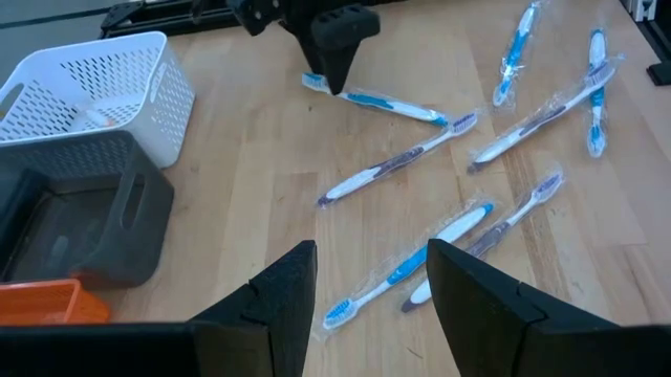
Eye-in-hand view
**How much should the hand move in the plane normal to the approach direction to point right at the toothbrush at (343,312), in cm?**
Left 0.7 centimetres / down 13.3 centimetres.

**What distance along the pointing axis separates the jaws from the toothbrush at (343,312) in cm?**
13.1 centimetres.

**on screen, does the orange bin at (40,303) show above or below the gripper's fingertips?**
Below.

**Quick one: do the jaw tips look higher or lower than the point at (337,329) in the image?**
Higher.

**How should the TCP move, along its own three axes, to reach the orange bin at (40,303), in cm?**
Left 28.3 centimetres / down 14.5 centimetres / forward 15.6 centimetres.

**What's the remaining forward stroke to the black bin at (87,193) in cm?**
27.9 centimetres.

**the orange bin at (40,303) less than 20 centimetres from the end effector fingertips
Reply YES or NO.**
NO.

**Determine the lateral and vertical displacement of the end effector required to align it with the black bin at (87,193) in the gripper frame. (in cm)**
Left 31.1 centimetres / down 8.3 centimetres.

